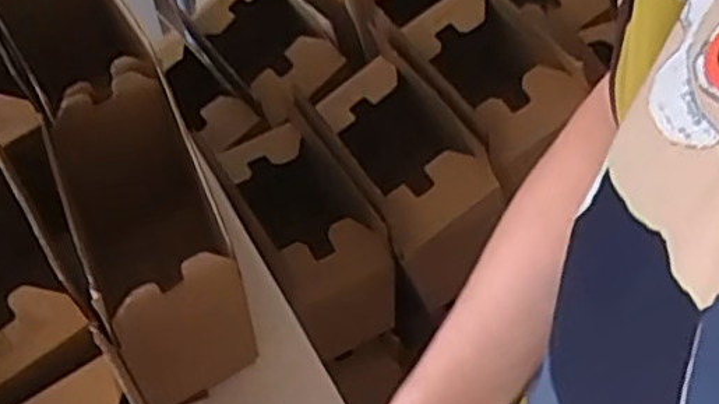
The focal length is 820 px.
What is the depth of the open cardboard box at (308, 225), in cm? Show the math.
Endpoints: (258, 134), (375, 339)
Real size ≈ 27.6 cm
Size in the image = sqrt((375 - 258)^2 + (339 - 134)^2) = 236 px
Depth = focal length * real size / size in the image = 820 * 27.6 / 236 = 95.9 cm
